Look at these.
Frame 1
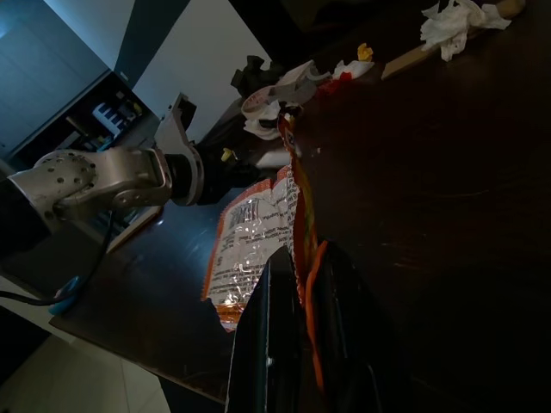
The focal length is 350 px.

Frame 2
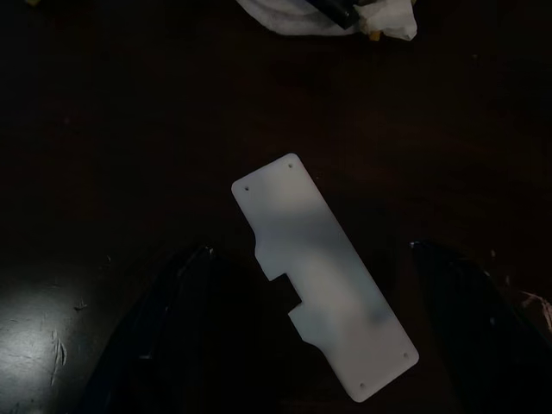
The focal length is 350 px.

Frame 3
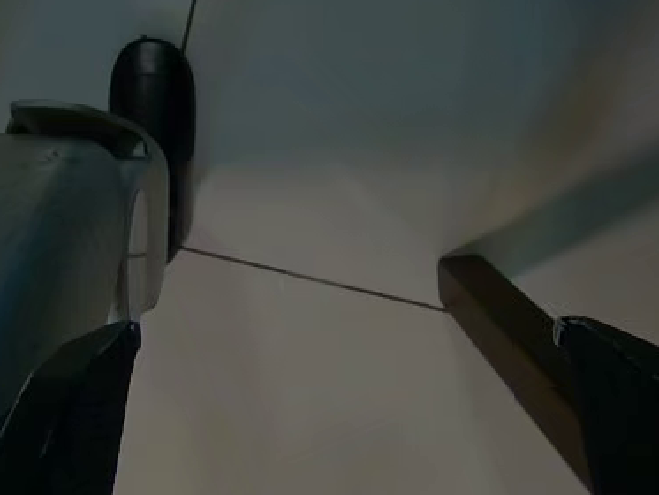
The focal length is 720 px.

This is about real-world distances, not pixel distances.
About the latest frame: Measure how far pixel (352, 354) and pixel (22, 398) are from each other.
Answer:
0.588 m
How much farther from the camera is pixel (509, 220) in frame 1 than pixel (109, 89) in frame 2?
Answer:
0.059 m
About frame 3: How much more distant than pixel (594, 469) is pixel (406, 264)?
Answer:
0.516 m
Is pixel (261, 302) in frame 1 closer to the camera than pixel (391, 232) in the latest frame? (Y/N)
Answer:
Y
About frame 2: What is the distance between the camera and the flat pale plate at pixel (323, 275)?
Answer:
0.116 m
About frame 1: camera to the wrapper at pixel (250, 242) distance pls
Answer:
0.146 m
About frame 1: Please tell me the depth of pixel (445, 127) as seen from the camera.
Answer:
0.278 m
